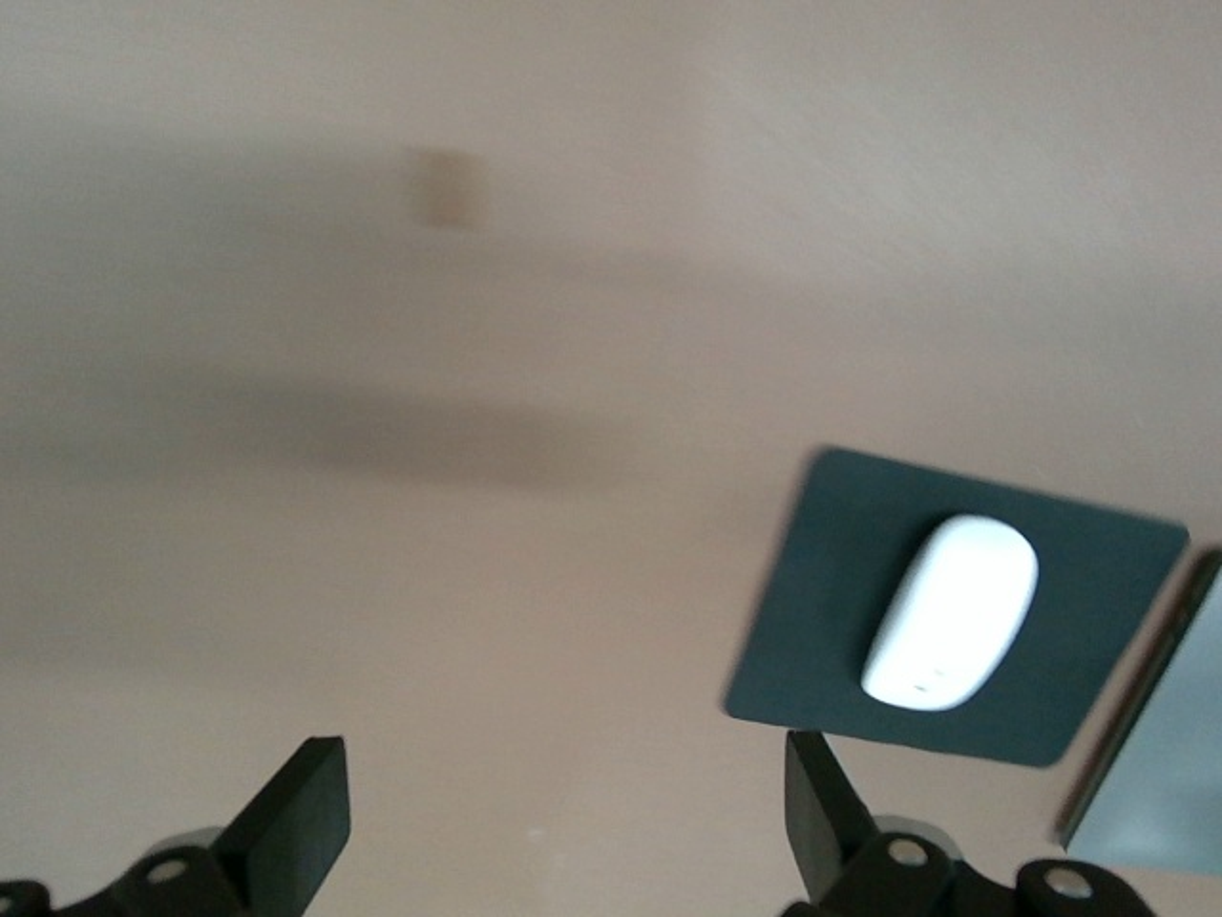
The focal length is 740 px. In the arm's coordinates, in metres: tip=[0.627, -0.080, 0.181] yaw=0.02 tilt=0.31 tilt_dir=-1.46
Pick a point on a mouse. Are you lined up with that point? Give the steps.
Mouse: pixel (957, 612)
Where the gripper would land: (580, 443)
Gap right in the picture ≈ 0.174 m
Gap up in the picture ≈ -0.081 m
Picture right, in the arm's axes = (cos(yaw), sin(yaw)) = (cos(0.02), sin(0.02)) = (1.000, 0.020)
Picture up, in the arm's axes = (-sin(yaw), cos(yaw)) = (-0.020, 1.000)
Move = gap right * picture right + gap up * picture up = 0.174 * (1.000, 0.020) + (-0.081) * (-0.020, 1.000) = (0.176, -0.078) m
Target = tip + move = (0.627, -0.080) + (0.176, -0.078) = (0.803, -0.158) m
Length of the move = sqrt(0.176^2 + (-0.078)^2) = 0.193 m
Lined up (within 0.02 m)? 0.193 >= 0.02, so no
